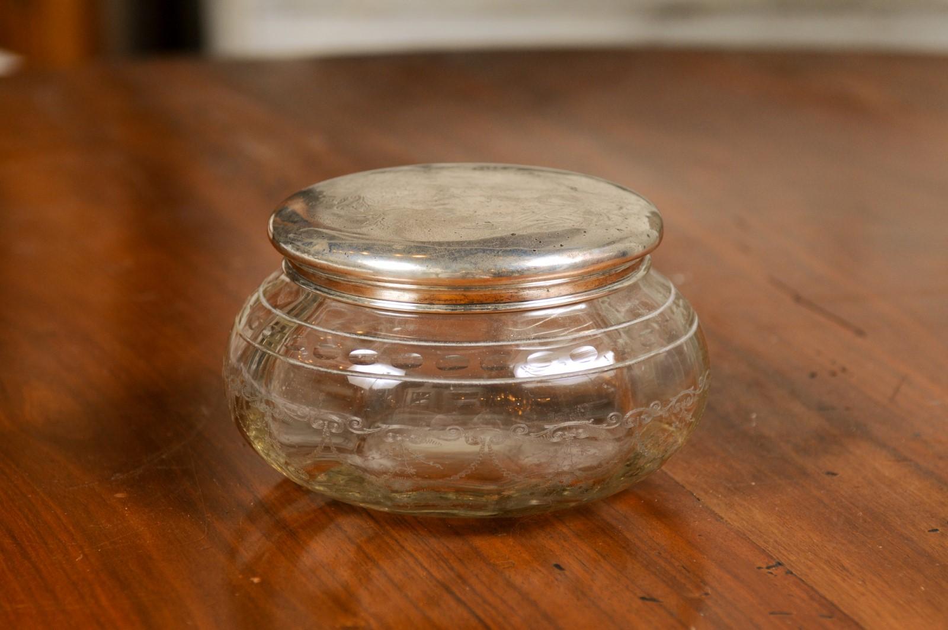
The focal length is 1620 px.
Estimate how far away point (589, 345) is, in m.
0.409
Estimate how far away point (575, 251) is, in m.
0.392
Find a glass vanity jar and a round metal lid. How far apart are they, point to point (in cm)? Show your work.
Glass vanity jar: pixel (467, 342), depth ≈ 40.0 cm
Round metal lid: pixel (464, 237), depth ≈ 39.5 cm
Difference across the image ≈ 2.6 cm
Depth difference = 40.0 - 39.5 = 0.5 cm
Straight-line distance = √(difference across the image² + depth difference²) = √(2.6² + 0.5²) = 2.6 cm
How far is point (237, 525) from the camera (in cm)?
41.3
